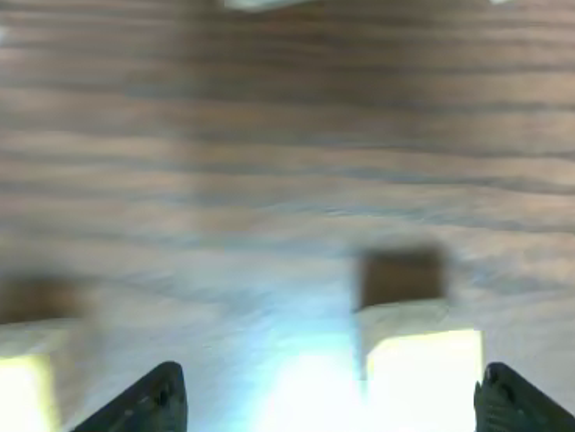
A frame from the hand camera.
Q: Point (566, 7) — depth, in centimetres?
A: roughly 15.6 cm
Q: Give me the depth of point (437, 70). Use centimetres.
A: roughly 15.9 cm
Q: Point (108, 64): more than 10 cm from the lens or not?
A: yes
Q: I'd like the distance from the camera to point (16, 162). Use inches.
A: roughly 6.4 in
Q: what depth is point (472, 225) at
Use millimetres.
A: roughly 166 mm
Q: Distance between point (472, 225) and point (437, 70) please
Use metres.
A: roughly 0.052 m
